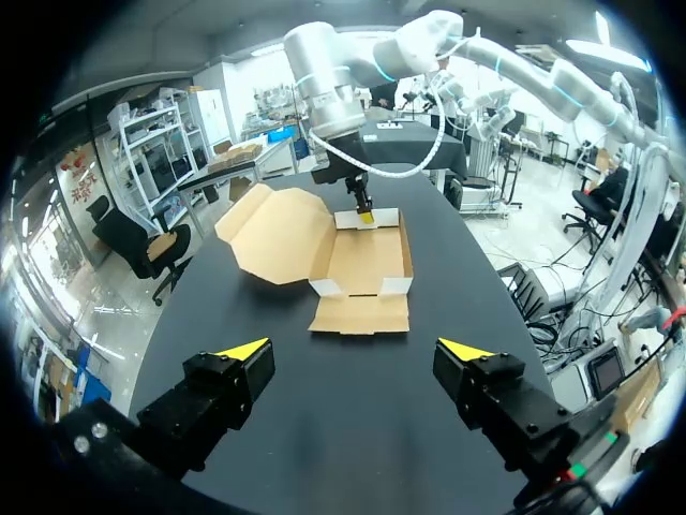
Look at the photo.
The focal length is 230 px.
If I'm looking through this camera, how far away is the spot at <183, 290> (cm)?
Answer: The spot at <183, 290> lies at roughly 42.2 centimeters from the camera.
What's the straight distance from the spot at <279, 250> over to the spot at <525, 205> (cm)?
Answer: From the spot at <279, 250> to the spot at <525, 205> it is 271.8 centimeters.
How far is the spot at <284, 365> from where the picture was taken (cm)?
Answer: From the viewpoint of this photo, the spot at <284, 365> is 28.7 centimeters away.
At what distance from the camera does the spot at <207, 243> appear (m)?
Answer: Along the camera's viewing axis, the spot at <207, 243> is 0.560 meters out.
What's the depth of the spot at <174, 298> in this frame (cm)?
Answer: From the lens, the spot at <174, 298> is about 40.3 centimeters away.
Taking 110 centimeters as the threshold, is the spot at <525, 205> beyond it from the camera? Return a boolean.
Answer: True
